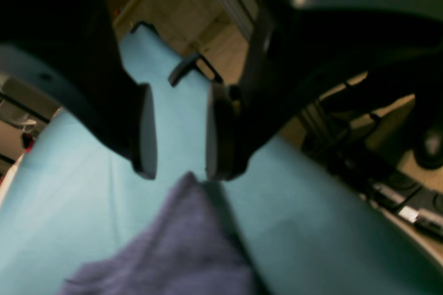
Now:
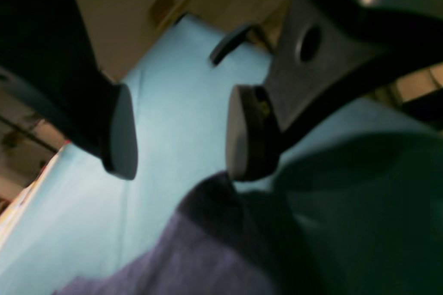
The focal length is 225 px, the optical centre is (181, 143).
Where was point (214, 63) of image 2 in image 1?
[172, 84]
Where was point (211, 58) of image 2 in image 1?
[170, 80]
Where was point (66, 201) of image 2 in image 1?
[45, 209]
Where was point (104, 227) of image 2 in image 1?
[97, 224]
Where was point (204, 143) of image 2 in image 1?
[173, 153]
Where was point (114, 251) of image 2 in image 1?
[112, 239]
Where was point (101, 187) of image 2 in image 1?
[84, 193]
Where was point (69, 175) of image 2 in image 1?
[40, 186]
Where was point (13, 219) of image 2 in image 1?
out of view
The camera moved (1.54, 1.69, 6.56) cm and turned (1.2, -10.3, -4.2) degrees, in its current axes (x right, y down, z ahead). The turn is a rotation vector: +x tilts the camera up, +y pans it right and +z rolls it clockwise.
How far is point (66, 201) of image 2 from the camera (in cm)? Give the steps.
Match in image 1: (45, 209)
Lens distortion: small
Corrected for the turn = (45, 209) rotated by (-1.2, 10.3, 4.2) degrees = (91, 200)
Parallax in x = 91 - 66 = 25 px
Pixels from centre = 91 - 181 = -90 px
Depth = (focal length * move right - pixels from centre * move ahead) / parallax = (225 * 1.54 - (-90) * 6.56) / 25 = (346.5 - (-590.4)) / 25 = 936.9 / 25 = 37.5 cm
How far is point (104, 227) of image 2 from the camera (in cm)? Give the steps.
Match in image 1: (97, 224)
Lens distortion: small
Corrected for the turn = (97, 224) rotated by (-1.2, 10.3, 4.2) degrees = (135, 220)
Parallax in x = 135 - 104 = 31 px
Pixels from centre = 135 - 181 = -46 px
Depth = (focal length * move right - pixels from centre * move ahead) / parallax = (225 * 1.54 - (-46) * 6.56) / 31 = (346.5 - (-301.76)) / 31 = 648.26 / 31 = 20.9 cm
